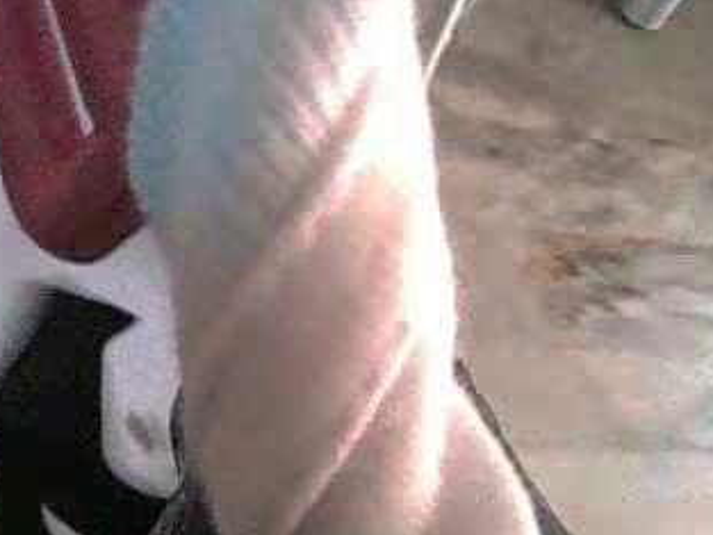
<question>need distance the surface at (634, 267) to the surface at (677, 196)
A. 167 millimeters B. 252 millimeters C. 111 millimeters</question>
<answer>A.</answer>
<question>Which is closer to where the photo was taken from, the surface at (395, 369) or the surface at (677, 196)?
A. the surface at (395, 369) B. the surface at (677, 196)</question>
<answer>A.</answer>
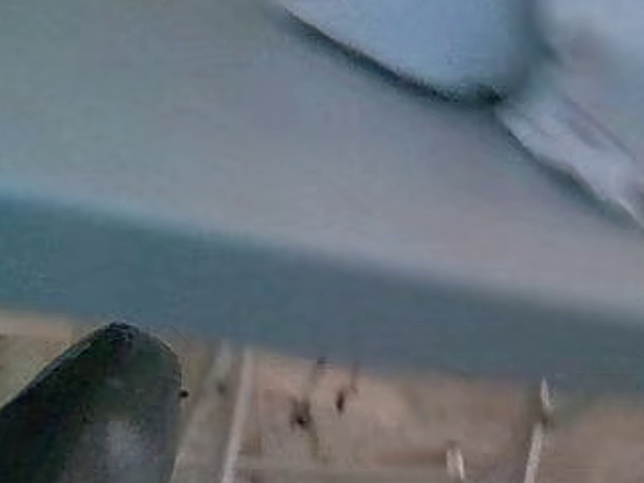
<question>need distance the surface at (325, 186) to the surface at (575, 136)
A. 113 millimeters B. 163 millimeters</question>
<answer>A.</answer>
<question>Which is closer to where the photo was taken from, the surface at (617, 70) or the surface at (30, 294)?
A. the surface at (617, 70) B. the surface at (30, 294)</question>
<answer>B.</answer>
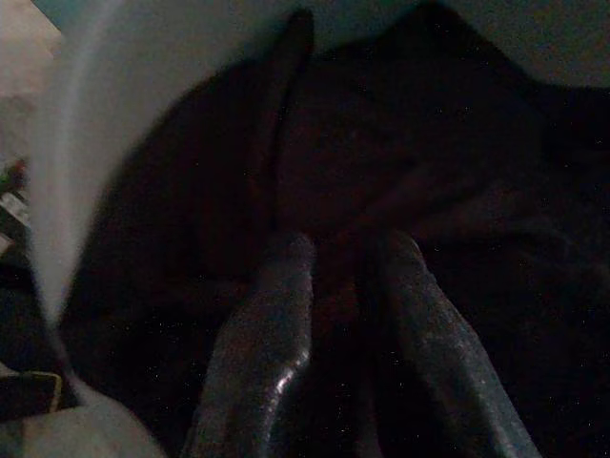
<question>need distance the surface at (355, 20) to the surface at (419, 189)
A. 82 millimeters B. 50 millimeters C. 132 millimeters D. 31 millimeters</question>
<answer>C.</answer>
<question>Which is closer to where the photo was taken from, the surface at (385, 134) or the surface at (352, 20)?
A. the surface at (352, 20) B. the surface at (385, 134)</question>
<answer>B.</answer>
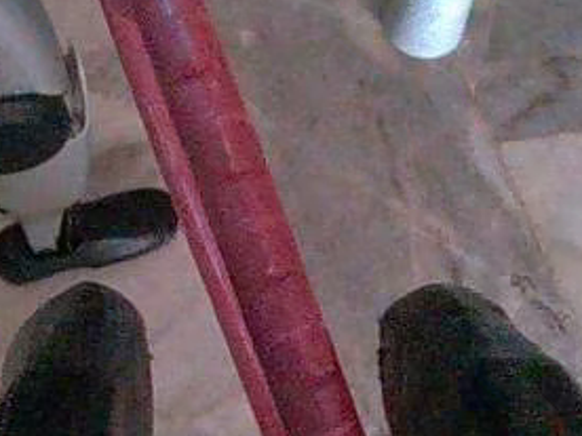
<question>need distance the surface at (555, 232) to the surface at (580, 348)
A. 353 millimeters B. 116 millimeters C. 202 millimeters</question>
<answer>B.</answer>
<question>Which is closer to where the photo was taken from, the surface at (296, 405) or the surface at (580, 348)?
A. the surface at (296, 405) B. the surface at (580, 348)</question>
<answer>A.</answer>
